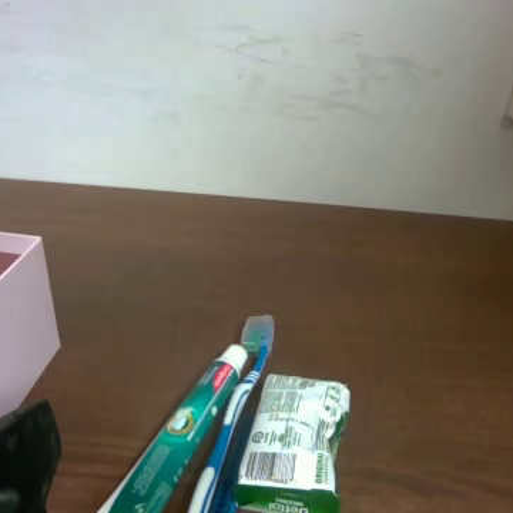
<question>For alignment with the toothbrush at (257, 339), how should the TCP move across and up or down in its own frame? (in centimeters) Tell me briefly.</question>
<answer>It's 2 cm to the left and 14 cm down.</answer>
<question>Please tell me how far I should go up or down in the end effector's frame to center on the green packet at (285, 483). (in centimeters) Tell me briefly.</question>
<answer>It's 13 cm down in the gripper's frame.</answer>
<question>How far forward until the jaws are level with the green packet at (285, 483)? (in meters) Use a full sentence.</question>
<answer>Moving straight along its axis, the tool tip reaches the level of the green packet at (285, 483) after 0.09 m.</answer>
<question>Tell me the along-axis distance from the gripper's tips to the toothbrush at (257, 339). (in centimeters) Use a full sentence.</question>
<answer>The along-axis distance from the fingertips to the toothbrush at (257, 339) works out to 22 cm.</answer>
